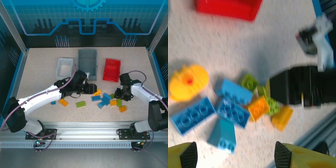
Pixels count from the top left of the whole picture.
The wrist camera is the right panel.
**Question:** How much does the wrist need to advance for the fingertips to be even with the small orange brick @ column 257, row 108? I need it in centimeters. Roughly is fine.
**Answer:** ~19cm

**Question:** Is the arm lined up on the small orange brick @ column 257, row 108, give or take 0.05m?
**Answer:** no

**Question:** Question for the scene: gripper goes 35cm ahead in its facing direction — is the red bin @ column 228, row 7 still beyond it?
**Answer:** no

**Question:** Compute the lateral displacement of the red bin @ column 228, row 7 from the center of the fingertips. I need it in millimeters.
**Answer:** 15mm left

